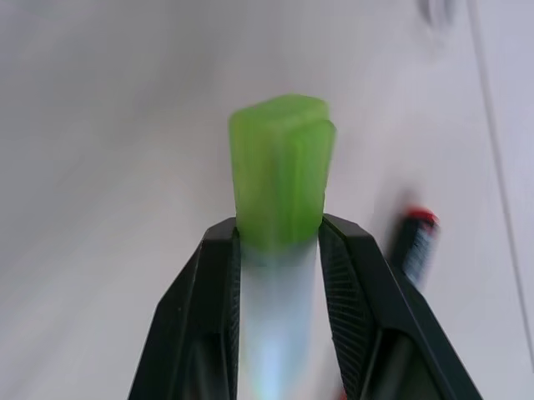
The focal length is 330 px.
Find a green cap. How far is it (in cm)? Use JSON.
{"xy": [282, 135], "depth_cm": 7.0}
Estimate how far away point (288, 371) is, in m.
0.12
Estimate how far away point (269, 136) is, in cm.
7.0
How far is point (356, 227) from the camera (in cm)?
7.9
